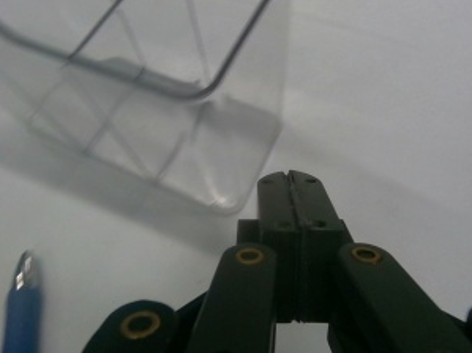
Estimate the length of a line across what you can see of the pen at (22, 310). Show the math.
Real size: about 1.4 cm
Edges: (7, 309), (40, 312)
Apparent size = sqrt((40 - 7)^2 + (312 - 309)^2) = 33 px
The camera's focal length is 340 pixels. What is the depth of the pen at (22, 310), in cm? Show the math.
Depth = focal length * real size / apparent size = 340 * 1.4 / 33 = 14.4 cm
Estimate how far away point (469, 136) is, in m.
0.167
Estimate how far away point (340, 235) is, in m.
0.077
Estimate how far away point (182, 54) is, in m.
0.198
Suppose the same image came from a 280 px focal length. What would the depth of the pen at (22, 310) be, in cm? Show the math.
Depth = focal length * real size / apparent size = 280 * 1.4 / 33 = 11.9 cm
